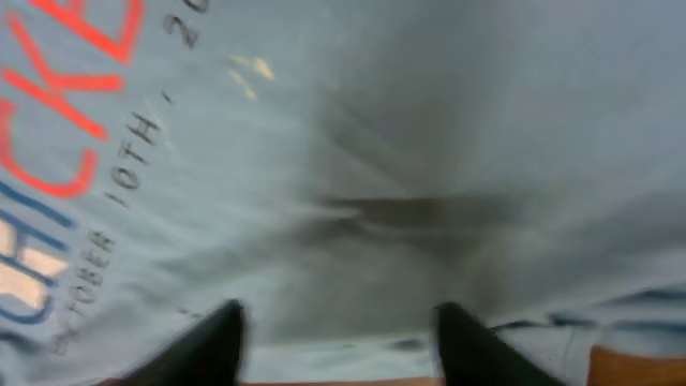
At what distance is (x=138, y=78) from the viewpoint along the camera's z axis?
17.4 centimetres

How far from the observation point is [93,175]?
198 millimetres

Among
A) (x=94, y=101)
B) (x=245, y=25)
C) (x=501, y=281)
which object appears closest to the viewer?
(x=245, y=25)

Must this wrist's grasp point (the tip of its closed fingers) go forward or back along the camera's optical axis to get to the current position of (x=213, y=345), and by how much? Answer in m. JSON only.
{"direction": "back", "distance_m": 0.023}

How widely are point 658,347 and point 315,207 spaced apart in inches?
9.11

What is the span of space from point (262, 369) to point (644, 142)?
270mm

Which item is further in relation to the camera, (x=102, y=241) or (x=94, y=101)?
(x=102, y=241)

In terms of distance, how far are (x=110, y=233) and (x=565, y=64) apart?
0.868 ft

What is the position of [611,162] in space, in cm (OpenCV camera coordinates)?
(13.6, -1.5, 17.2)

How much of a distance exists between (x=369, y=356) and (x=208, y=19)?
22.4 cm

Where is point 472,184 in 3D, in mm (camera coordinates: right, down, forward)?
(70, -3, 183)

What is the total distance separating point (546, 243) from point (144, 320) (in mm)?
265

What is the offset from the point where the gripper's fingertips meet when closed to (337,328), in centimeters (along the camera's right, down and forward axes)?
(-0.2, 5.6, 13.6)

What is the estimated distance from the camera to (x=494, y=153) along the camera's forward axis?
17.5 cm

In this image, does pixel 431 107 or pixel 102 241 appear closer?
pixel 431 107

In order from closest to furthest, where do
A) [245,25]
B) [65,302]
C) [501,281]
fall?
[245,25]
[501,281]
[65,302]

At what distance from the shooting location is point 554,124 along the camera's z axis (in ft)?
0.548

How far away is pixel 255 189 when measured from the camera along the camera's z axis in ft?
0.636

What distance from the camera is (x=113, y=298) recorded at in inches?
9.31

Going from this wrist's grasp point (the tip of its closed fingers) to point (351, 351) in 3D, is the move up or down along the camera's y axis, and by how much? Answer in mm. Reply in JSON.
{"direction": "down", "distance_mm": 75}

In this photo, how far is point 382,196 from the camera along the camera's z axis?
7.47 inches

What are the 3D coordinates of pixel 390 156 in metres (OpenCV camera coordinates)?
(0.026, -0.018, 0.180)

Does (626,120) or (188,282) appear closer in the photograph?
(626,120)

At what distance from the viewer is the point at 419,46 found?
0.158 metres

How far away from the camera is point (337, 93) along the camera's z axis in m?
0.169

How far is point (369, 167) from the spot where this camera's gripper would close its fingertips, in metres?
0.102
